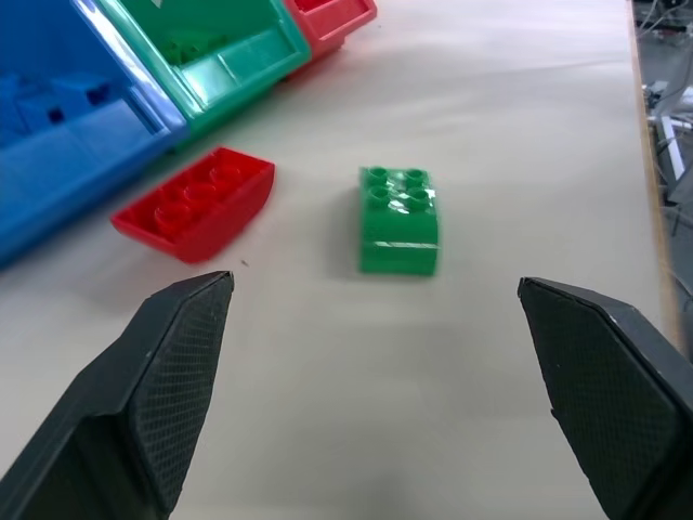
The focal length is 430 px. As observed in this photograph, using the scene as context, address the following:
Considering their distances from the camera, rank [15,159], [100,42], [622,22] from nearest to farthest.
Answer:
[15,159]
[100,42]
[622,22]

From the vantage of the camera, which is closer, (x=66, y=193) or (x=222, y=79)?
(x=66, y=193)

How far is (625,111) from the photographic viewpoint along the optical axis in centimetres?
27.7

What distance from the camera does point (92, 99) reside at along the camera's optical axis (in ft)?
0.580

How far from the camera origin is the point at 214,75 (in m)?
0.216

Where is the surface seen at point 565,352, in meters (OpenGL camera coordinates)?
(0.042, -0.018, -0.082)

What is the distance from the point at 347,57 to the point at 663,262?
269 millimetres

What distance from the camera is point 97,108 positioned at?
0.556ft

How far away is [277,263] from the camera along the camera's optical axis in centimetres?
17.1

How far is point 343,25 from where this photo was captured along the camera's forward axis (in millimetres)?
312

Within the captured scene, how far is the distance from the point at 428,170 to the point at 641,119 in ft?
0.519

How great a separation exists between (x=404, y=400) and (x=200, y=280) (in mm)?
68

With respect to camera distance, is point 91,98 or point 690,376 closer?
point 690,376

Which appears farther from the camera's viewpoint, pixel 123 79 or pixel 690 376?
pixel 123 79

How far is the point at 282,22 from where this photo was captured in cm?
25.8

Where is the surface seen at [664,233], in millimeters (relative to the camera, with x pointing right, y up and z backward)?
(133, 12, -177)

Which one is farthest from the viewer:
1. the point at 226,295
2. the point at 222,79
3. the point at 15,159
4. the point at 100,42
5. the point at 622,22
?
the point at 622,22

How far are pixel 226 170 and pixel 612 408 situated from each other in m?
0.162

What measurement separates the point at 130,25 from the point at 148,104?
0.038 meters

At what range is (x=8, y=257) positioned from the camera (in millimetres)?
167

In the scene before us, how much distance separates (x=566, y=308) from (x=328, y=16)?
29.0 centimetres

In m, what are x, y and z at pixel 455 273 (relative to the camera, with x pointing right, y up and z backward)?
(0.042, -0.005, -0.167)

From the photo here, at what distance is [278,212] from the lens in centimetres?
19.5
